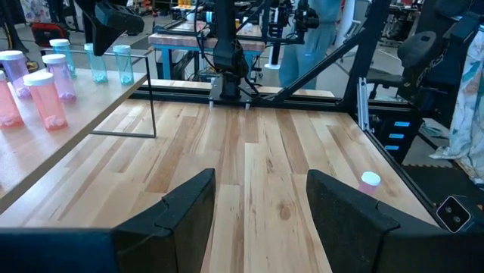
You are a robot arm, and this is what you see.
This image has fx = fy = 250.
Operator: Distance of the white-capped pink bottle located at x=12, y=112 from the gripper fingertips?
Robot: ~338mm.
